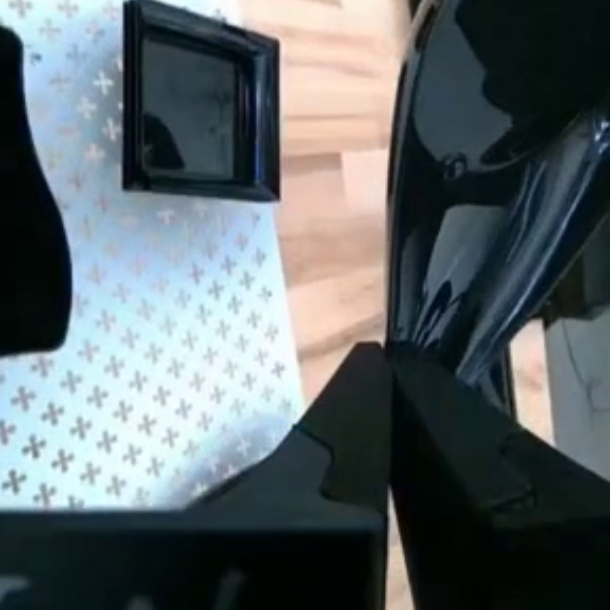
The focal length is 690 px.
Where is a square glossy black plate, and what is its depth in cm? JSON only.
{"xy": [202, 64], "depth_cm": 24.6}
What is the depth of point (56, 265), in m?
0.182
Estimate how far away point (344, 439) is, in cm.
7.2
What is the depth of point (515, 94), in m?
0.122
